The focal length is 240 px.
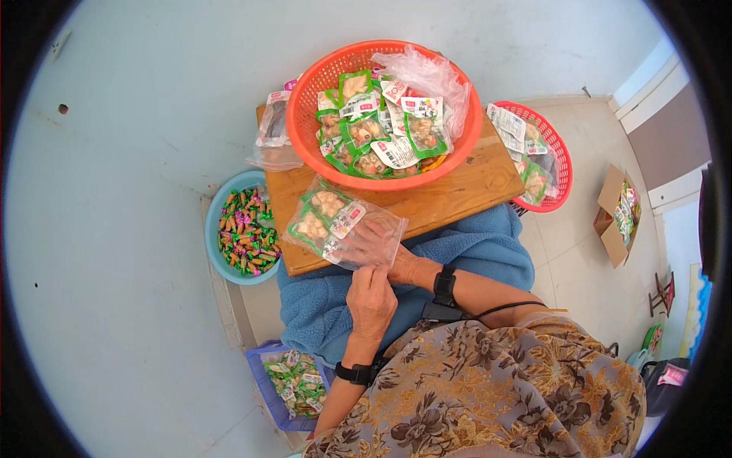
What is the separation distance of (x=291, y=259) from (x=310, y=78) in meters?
0.41

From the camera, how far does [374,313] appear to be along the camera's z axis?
13.73 inches

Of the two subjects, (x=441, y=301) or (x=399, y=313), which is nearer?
(x=441, y=301)

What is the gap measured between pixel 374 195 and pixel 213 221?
849 mm

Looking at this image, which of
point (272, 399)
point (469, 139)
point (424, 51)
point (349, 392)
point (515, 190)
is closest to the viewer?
point (349, 392)

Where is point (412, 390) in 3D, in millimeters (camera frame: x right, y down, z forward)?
(68, 220, 246)

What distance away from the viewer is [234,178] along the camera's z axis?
3.184ft

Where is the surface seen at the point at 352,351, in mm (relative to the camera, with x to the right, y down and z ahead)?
(-15, 217, 356)

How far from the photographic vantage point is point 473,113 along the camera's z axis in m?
0.38

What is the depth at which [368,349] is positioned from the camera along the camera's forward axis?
0.35 m

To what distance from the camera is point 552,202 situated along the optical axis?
557mm

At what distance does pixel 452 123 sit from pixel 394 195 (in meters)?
0.20

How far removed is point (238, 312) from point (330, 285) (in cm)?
77.9

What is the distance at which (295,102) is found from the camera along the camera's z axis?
42.8cm

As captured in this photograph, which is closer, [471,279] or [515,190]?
[471,279]

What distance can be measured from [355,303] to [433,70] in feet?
1.63

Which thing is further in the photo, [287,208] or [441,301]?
[287,208]

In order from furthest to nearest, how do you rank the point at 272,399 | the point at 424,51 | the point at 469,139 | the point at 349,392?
1. the point at 272,399
2. the point at 424,51
3. the point at 469,139
4. the point at 349,392

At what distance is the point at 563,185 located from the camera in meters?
0.56

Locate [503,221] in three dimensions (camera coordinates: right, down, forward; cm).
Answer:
(34.8, -0.5, 49.9)

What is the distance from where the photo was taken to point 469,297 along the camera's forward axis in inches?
13.54

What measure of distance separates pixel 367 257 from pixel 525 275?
1.146 feet

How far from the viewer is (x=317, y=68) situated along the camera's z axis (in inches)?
17.17
